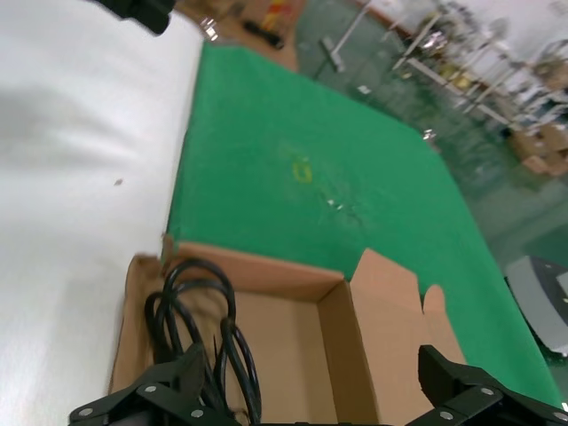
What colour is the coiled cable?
The coiled cable is black.

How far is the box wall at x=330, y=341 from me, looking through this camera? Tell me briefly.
Approximately 35.8cm.

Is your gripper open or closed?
Your gripper is open, with its two fingers spread well apart.

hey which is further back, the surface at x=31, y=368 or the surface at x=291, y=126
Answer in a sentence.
The surface at x=291, y=126 is the farther one.

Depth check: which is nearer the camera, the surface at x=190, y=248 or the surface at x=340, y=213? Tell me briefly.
Looks like the surface at x=190, y=248.

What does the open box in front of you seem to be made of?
It seems to be made of cardboard.

